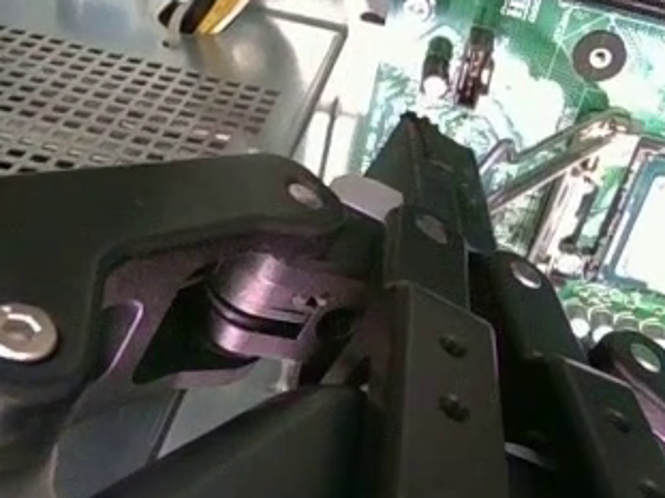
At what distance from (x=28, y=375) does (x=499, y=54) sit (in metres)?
0.15

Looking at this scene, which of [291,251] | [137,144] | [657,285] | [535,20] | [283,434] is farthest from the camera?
[657,285]

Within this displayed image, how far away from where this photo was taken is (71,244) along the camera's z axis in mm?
86

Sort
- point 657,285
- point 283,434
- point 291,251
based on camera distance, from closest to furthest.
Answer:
point 283,434
point 291,251
point 657,285

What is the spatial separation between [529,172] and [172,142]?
0.317 ft

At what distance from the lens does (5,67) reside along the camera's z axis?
0.539ft

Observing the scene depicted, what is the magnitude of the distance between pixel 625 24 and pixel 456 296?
0.10 metres

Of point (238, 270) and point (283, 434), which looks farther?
point (238, 270)

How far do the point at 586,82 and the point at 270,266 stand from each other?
113mm

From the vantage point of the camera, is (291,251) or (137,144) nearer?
(291,251)

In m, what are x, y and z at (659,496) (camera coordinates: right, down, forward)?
(0.034, 0.026, 0.087)

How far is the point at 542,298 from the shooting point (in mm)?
127

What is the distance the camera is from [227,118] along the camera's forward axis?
0.535 ft

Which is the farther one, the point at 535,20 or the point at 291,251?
the point at 535,20

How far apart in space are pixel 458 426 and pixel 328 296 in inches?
1.57

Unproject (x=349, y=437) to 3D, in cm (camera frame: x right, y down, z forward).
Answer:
(0.2, 1.9, 8.6)

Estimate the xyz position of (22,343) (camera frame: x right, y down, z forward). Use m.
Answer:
(-0.026, 0.008, 0.072)

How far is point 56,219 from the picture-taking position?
0.09 meters

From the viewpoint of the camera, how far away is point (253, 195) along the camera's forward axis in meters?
0.11

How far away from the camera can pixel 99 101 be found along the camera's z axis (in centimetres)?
16.0

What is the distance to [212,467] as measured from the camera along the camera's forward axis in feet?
0.25

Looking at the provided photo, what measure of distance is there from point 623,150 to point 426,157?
70 mm

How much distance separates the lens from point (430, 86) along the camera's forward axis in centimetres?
19.3
